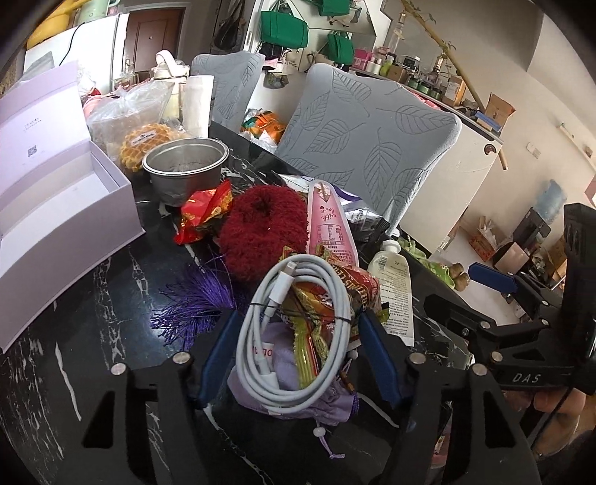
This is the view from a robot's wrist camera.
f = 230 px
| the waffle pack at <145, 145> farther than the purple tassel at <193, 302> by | 7.5 cm |
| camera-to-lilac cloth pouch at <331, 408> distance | 10.4 cm |
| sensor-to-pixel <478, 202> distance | 169.8 cm |
